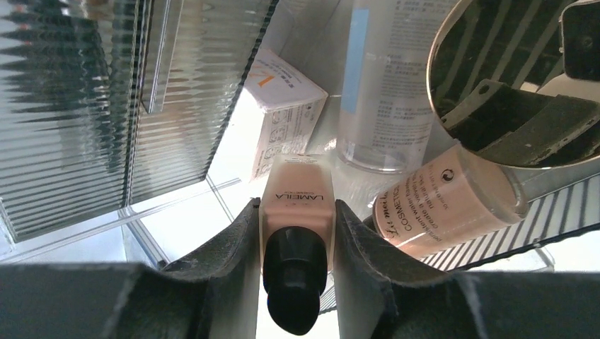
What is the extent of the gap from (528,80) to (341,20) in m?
0.114

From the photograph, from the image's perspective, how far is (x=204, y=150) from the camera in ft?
0.586

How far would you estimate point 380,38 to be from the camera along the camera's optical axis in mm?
110

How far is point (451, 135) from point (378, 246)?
41 mm

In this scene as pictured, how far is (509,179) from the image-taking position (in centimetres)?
11.4

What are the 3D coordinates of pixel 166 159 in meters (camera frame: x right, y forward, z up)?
(-0.073, 0.163, 0.005)

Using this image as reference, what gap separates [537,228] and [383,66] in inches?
3.02

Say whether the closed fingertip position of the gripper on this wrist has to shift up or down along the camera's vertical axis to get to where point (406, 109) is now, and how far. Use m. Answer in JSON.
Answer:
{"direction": "up", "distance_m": 0.040}

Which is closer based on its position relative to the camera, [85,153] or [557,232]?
[557,232]

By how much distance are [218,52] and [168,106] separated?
32 millimetres

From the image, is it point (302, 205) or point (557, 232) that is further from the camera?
point (302, 205)

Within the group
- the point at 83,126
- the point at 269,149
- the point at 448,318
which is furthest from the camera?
the point at 269,149

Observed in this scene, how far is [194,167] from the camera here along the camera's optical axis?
0.610 ft

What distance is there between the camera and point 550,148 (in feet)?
0.255

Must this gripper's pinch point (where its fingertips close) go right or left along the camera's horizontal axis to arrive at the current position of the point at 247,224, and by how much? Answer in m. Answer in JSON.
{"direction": "left", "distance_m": 0.018}

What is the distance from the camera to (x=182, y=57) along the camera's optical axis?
11.6 cm

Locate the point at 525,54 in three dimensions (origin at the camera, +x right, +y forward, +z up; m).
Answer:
(0.056, 0.075, 0.029)

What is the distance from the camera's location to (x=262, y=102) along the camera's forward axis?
159 mm

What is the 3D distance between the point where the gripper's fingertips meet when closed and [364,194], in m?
0.055

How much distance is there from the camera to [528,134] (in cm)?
8.0

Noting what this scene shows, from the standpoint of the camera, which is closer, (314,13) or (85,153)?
(85,153)

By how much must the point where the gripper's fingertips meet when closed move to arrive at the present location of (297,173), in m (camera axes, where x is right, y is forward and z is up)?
(-0.001, 0.000, 0.015)

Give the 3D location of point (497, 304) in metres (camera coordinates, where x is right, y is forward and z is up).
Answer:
(0.020, 0.031, -0.014)

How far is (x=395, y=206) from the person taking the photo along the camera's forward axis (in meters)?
0.132

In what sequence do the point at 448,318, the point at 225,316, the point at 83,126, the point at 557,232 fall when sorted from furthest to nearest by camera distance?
the point at 83,126 → the point at 557,232 → the point at 225,316 → the point at 448,318

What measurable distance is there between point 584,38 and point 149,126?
5.80 inches
